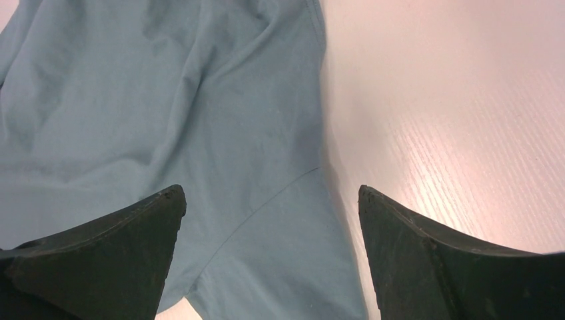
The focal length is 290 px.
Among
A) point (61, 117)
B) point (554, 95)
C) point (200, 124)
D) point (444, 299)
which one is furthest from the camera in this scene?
point (61, 117)

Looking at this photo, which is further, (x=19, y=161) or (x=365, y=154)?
(x=19, y=161)

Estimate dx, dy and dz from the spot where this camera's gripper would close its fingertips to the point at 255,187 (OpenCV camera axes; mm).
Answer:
(-16, 9, 116)

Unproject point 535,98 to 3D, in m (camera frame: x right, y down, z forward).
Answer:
(0.180, -0.042, 0.199)

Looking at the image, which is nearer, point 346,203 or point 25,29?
point 346,203

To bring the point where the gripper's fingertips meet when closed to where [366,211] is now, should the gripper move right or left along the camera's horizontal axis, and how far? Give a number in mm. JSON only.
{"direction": "right", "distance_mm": 46}

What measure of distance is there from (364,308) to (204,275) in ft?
0.501

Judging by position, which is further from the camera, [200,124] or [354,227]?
[200,124]

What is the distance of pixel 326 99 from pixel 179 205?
0.155m

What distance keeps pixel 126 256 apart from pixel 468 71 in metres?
0.245

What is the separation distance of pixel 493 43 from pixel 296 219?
0.666ft

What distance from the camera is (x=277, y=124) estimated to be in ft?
0.845

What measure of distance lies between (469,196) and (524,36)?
12.0 cm

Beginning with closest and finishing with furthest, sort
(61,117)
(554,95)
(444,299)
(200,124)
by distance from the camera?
(444,299), (554,95), (200,124), (61,117)

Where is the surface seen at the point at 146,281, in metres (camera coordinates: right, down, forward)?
(-0.051, 0.047, 0.108)

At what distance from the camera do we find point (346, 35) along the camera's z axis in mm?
239

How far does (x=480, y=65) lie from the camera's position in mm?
209

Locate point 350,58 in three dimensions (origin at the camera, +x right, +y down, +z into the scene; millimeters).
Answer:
(59, -84, 238)

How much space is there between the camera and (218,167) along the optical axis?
10.91 inches

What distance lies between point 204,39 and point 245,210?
6.79 inches

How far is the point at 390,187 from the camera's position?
0.752ft

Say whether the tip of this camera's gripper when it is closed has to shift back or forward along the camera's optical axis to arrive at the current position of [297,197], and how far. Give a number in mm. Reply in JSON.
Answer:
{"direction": "forward", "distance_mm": 103}

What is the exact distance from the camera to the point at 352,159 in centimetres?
23.8

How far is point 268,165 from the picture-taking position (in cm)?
26.1

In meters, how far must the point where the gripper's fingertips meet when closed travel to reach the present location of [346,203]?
0.112

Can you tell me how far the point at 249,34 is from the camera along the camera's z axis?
0.267m

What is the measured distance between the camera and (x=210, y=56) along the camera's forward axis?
0.279m
